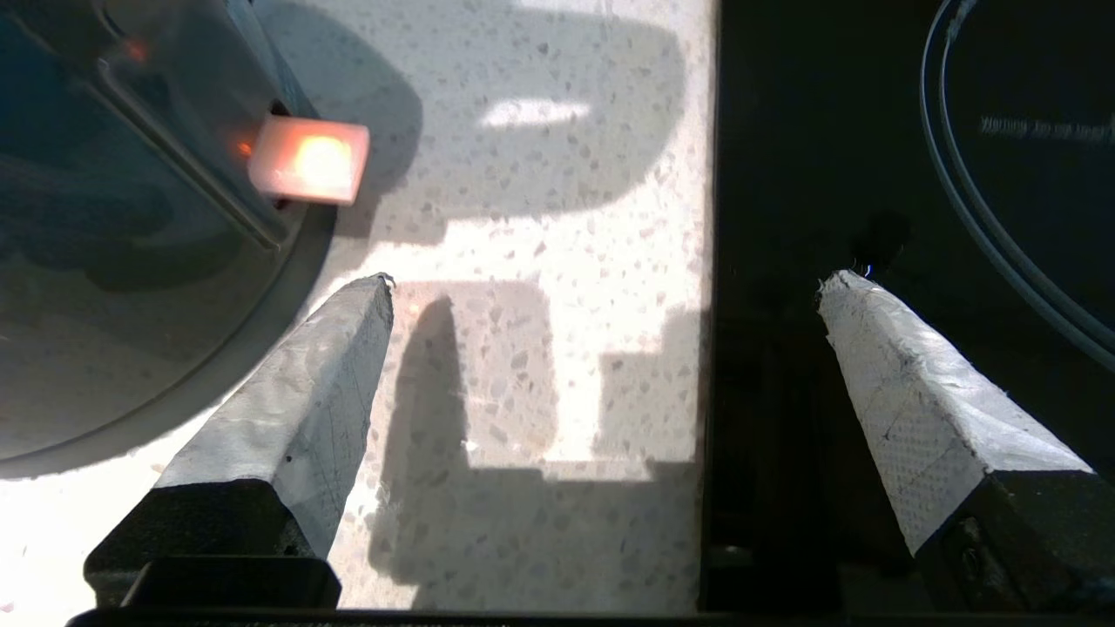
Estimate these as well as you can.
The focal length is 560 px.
What's the distance from my viewpoint to the glowing orange switch? Reply in plain English.
The estimated depth of the glowing orange switch from the camera is 12.2 cm.
width of the glowing orange switch? Reply in plain English.
The physical width of the glowing orange switch comes out to 2.5 cm.
